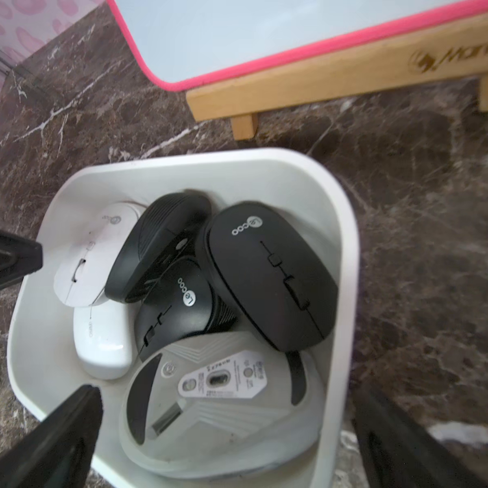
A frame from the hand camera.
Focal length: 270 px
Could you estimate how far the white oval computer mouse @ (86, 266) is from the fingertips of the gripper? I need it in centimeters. 15.9cm
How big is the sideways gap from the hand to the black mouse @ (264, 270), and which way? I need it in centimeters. 2.2cm right
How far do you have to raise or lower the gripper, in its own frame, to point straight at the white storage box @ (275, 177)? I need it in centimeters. 5.3cm up
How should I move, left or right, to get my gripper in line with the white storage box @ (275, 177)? right
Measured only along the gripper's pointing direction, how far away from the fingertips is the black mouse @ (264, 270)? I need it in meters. 0.064m
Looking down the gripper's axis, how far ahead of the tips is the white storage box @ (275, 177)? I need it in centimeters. 8.3cm
